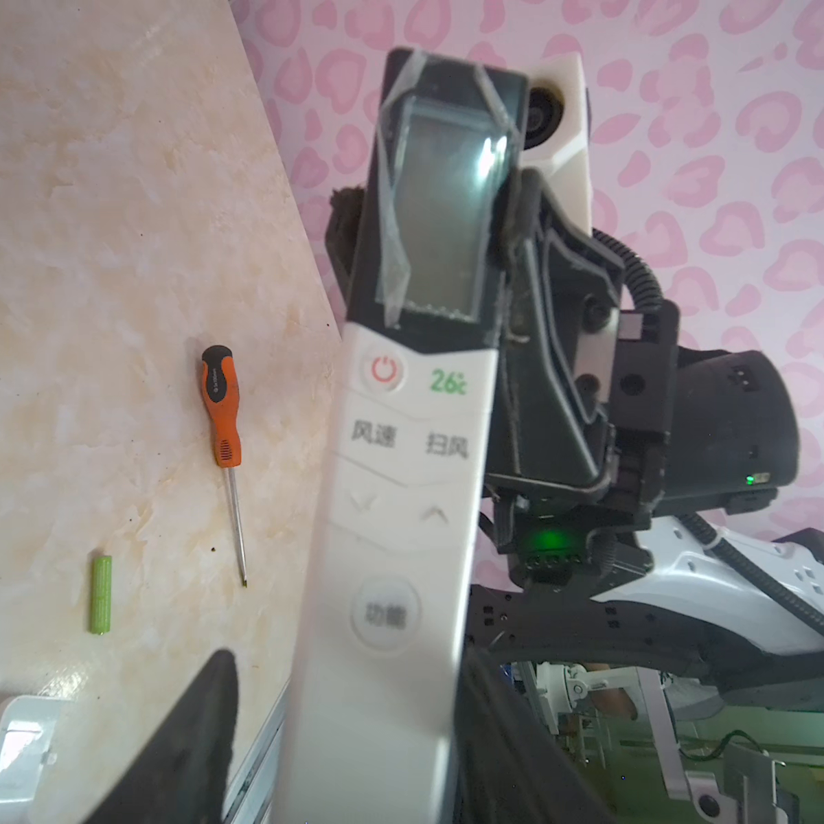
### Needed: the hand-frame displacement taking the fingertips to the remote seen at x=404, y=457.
right 11 millimeters, up 44 millimeters, forward 9 millimeters

